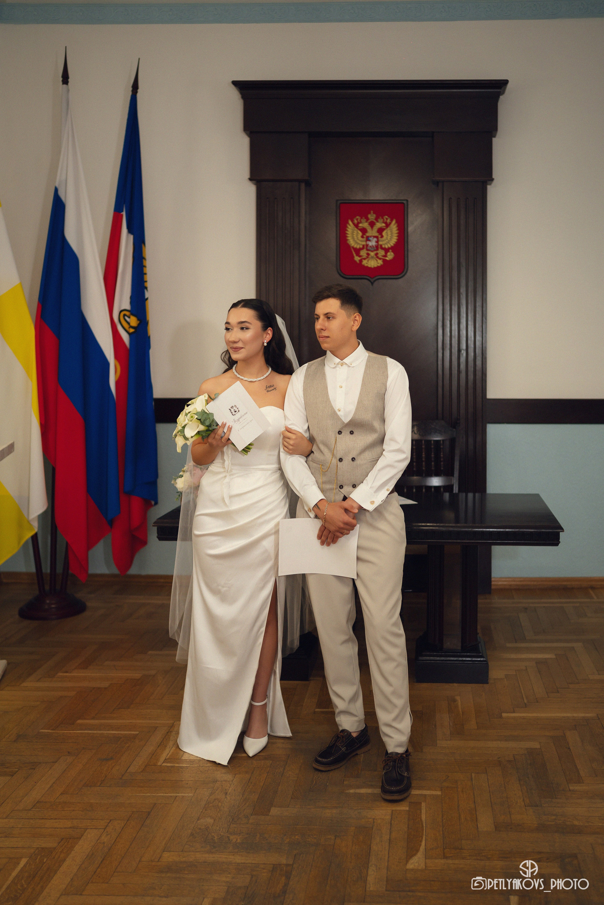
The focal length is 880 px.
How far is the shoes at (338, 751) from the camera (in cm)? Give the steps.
Opposite edges: (312, 765), (368, 731)
Physical size ≈ 25.2 cm
Size in the image = √((368 − 312)² + (765 − 731)²) = 66 px
Depth = focal length × physical size / size in the image = 880 × 25.2 / 66 = 336.0 cm
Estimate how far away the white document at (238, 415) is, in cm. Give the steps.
Opposite edges: (221, 393), (256, 437)
Physical size ≈ 20.9 cm
Size in the image = √((256 − 221)² + (437 − 393)²) = 56 px
Depth = focal length × physical size / size in the image = 880 × 20.9 / 56 = 328.4 cm
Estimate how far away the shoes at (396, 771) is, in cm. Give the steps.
Opposite edges: (396, 752), (396, 801)
Physical size ≈ 17.8 cm
Size in the image = 801 − 752 = 49 px
Depth = focal length × physical size / size in the image = 880 × 17.8 / 49 = 319.7 cm
